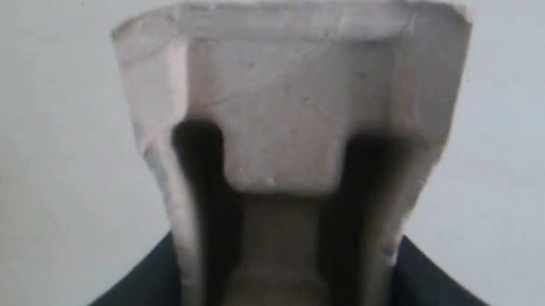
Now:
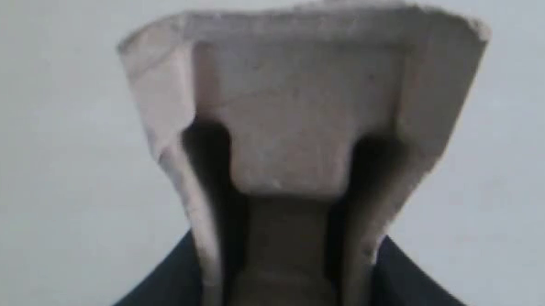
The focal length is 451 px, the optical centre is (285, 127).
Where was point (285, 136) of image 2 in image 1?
moved
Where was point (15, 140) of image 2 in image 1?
[155, 208]
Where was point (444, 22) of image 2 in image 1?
moved
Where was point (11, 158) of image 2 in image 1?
[149, 225]
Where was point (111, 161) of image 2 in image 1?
hidden
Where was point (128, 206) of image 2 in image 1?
hidden
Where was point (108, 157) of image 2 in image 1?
hidden
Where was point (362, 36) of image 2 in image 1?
moved
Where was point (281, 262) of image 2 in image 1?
moved
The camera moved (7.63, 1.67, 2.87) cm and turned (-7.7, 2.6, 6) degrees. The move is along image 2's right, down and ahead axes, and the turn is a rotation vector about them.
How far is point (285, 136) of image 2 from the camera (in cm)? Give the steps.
In image 1: it moved, so can't triangulate
Depth ≈ 9.7 cm
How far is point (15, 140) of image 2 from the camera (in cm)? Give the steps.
In image 1: (155, 208)
Lens distortion: small
With the camera's turn undone = (155, 208) rotated by (7.7, -2.6, -6) degrees = (141, 161)
Parallax in x = 141 − 15 = 126 px
Pixels from centre = 141 − 285 = -144 px
Depth = (focal length × move right − pixels from centre × move ahead) ÷ parallax = (451 × 7.63 − (-144) × 2.87) ÷ 126 = (3441.13 − (-413.28)) ÷ 126 = 3854.41 ÷ 126 = 30.6 cm
